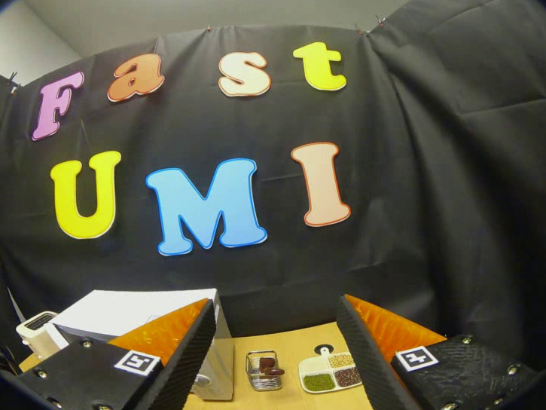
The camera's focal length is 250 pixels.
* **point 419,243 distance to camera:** 72.9 centimetres
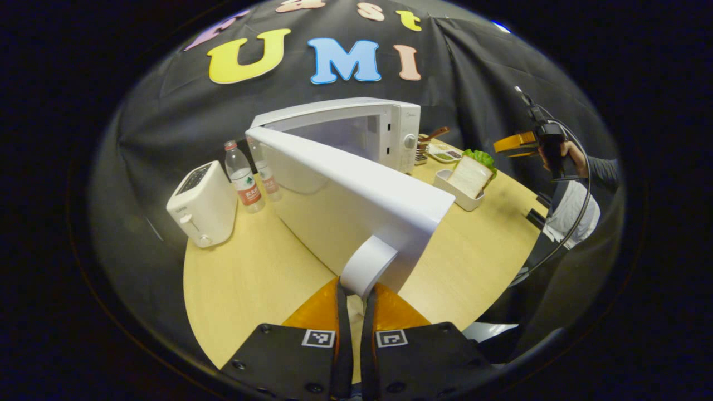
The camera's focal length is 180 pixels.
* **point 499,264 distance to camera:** 29.0 centimetres
